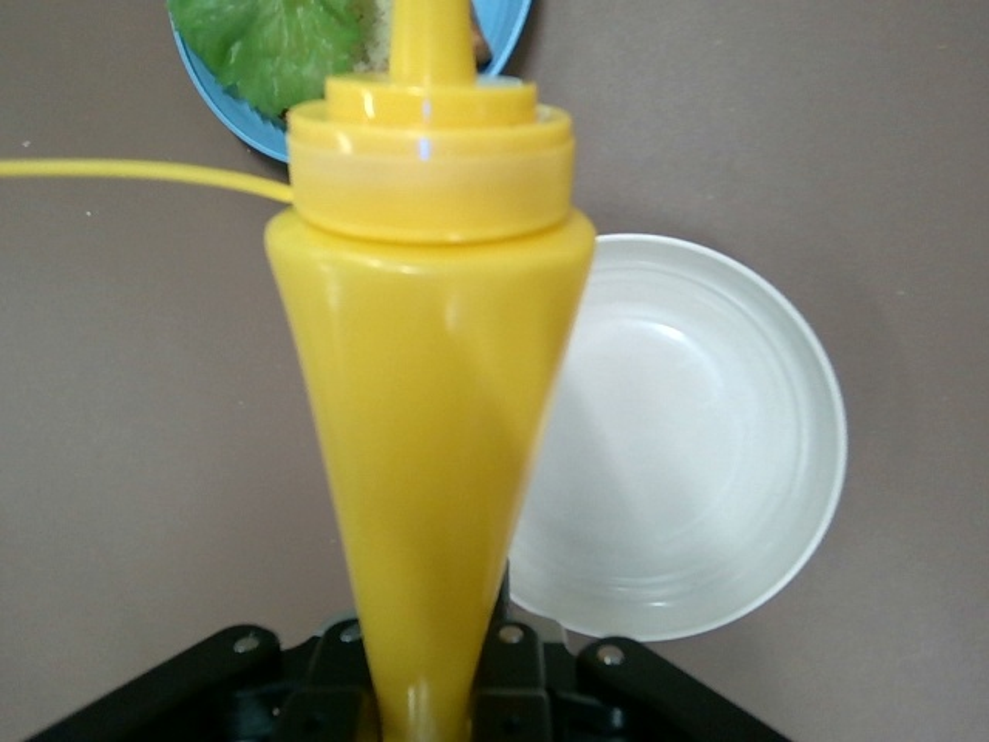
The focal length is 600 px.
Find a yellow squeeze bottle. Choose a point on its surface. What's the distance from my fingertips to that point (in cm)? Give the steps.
Where the fingertips would meet: pixel (458, 591), depth ≈ 16.4 cm
Yellow squeeze bottle: pixel (430, 248), depth ≈ 8.4 cm
Ahead = object depth − fingertip depth = 8.4 − 16.4 = -8.0 cm
Right of the fingertips ≈ 0.1 cm
Down from the fingertips ≈ -7.7 cm
Distance = √(ahead² + right² + down²) = √((-8.0)² + 0.1² + (-7.7)²) = 11.1 cm
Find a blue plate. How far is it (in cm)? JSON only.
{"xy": [232, 107], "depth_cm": 32.0}
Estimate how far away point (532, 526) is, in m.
0.32
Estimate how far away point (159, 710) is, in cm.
9.5
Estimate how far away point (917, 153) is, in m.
0.27
